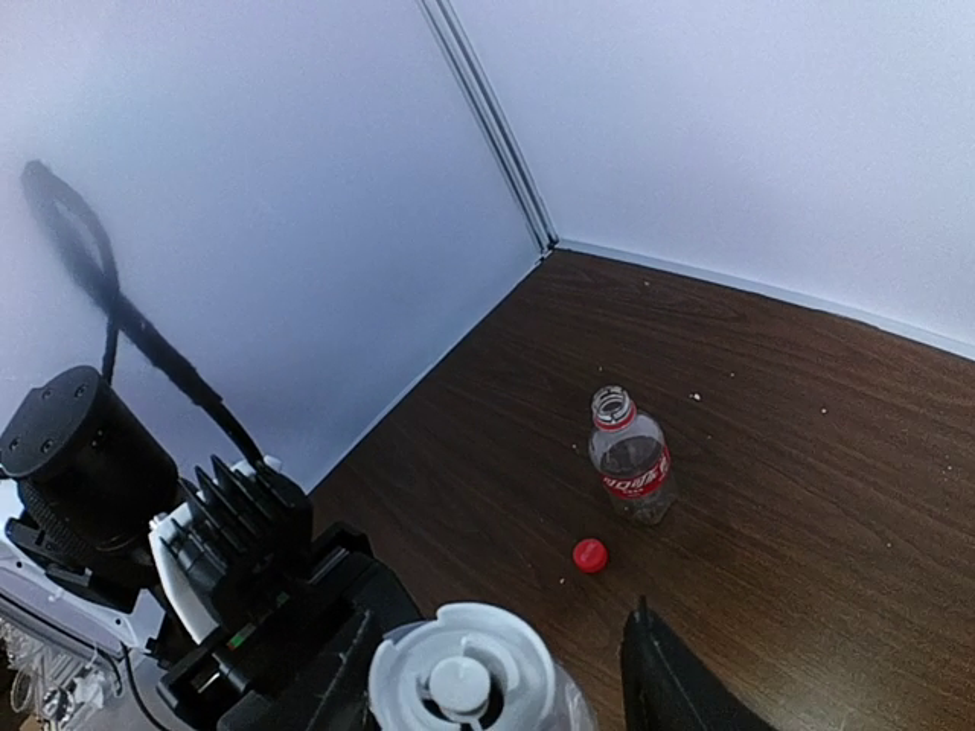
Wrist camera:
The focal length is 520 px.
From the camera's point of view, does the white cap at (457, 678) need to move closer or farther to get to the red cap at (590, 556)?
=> farther
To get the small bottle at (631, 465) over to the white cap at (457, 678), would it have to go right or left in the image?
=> left
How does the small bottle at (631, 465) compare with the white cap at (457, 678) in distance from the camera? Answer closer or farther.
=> farther
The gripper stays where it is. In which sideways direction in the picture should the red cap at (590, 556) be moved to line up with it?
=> left
